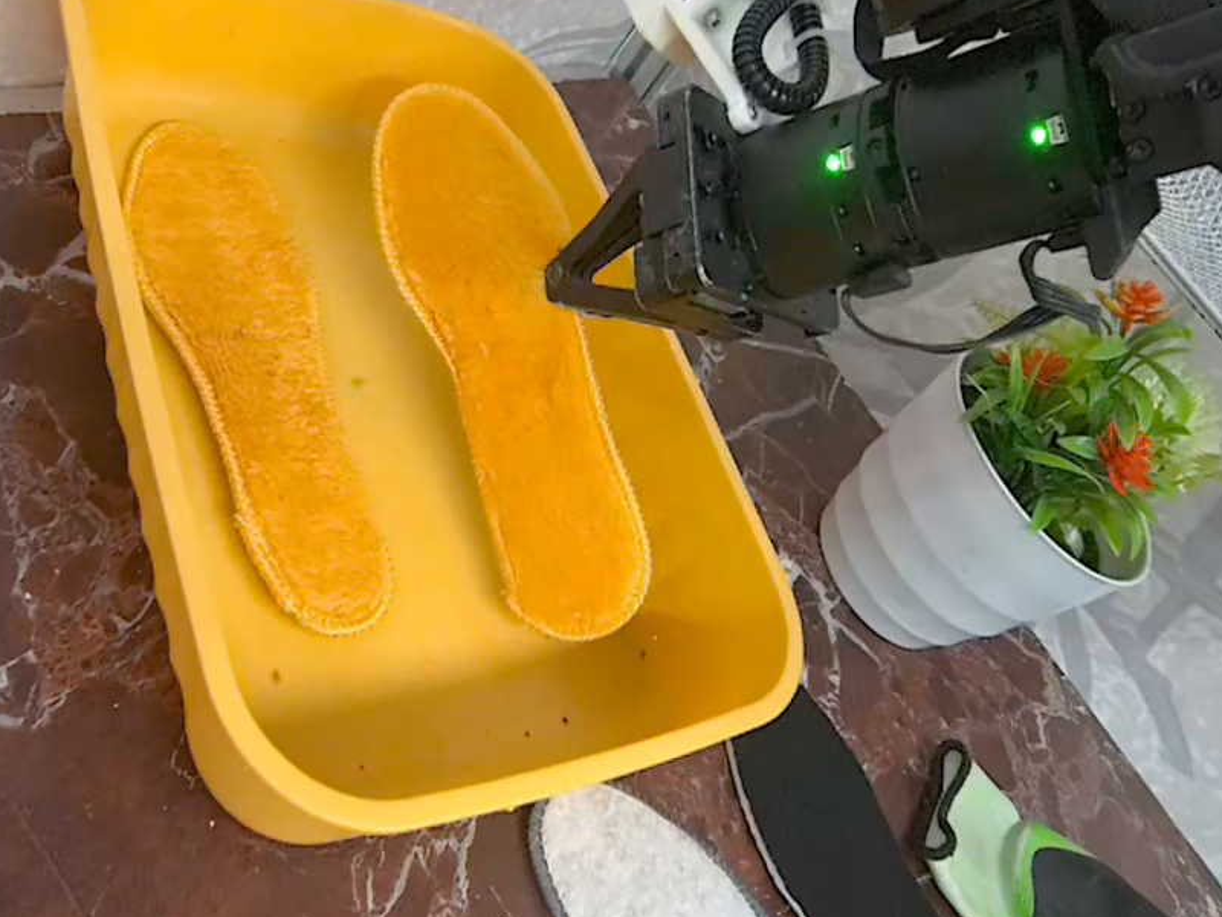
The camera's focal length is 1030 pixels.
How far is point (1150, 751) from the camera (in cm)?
65.8
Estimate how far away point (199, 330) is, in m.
0.408
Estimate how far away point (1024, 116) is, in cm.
28.5
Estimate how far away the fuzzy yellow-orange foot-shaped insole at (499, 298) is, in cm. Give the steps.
Actual span ≈ 24.2 cm
Edge pixels: (425, 85), (613, 628)
Span in pixels = √((613 − 425)² + (628 − 85)²) = 575 px
Distance = focal length × actual span / span in pixels = 1030 × 24.2 / 575 = 43.3 cm
